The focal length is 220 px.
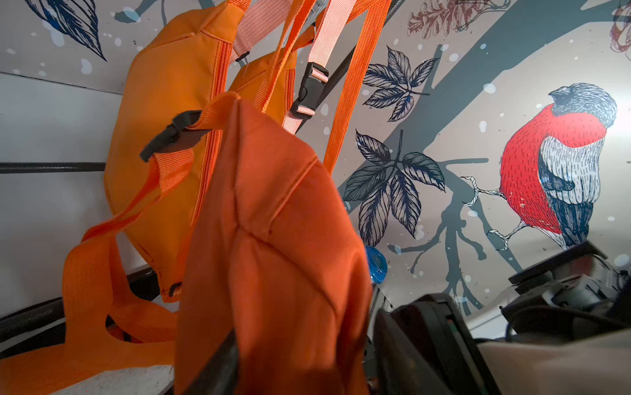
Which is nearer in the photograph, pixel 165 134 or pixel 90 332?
pixel 165 134

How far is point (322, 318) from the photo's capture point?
76 mm

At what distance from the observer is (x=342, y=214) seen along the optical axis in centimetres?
9.0

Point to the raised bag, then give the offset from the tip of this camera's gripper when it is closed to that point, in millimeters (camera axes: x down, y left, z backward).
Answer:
[273, 239], offset (-34, 16, 9)

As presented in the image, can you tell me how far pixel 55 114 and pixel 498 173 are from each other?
88.1 centimetres

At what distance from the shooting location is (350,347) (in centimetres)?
8.0

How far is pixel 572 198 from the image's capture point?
0.479 m

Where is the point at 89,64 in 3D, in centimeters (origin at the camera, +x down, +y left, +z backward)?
(-24.1, 45.0, -44.2)

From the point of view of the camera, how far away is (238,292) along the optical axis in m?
0.081

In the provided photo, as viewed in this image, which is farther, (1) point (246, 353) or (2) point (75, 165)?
(2) point (75, 165)

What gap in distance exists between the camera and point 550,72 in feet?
1.477

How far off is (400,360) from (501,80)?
635 mm

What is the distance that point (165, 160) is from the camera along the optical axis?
0.165 metres

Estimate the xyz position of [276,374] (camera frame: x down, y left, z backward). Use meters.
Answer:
(0.058, 0.013, -0.076)

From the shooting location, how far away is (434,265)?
0.629 metres

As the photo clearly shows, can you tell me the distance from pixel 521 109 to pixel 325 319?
64.0cm

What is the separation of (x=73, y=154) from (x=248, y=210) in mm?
439

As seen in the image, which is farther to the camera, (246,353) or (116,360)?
(116,360)
